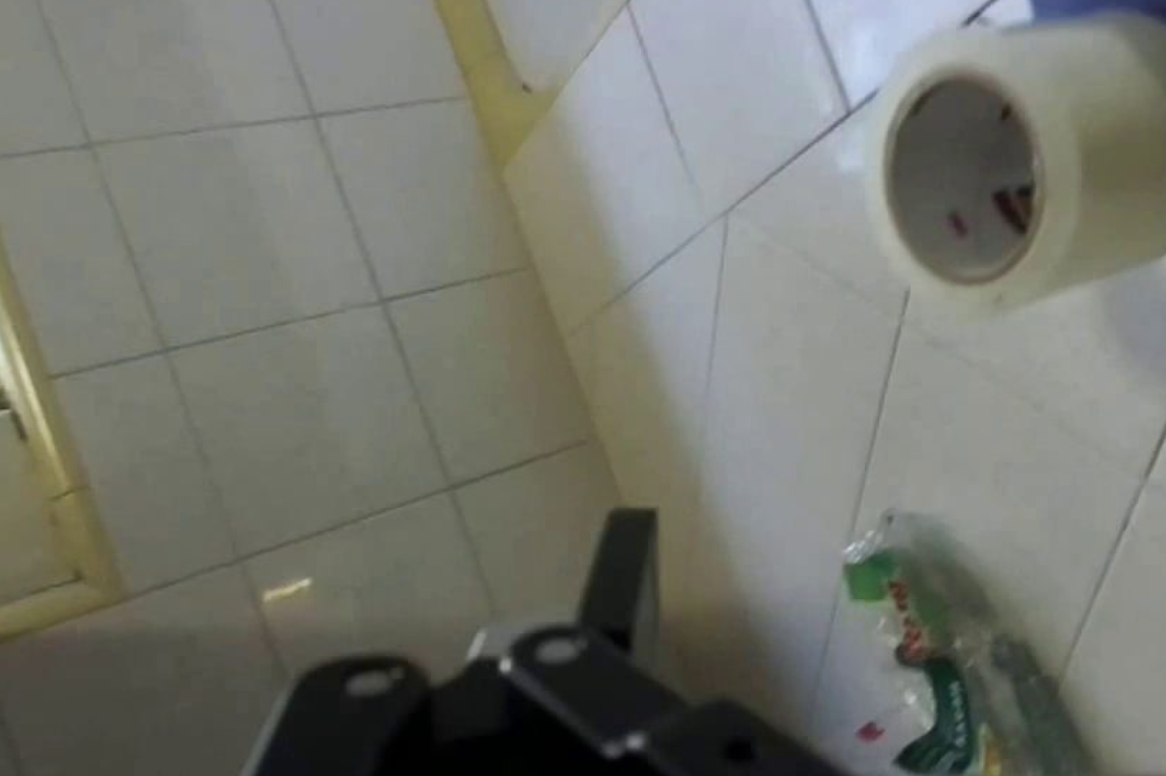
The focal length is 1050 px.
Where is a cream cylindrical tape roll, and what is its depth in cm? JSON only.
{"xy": [1048, 126], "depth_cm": 19.7}
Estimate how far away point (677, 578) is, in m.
0.594
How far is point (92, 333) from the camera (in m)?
0.501
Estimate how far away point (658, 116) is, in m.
0.484
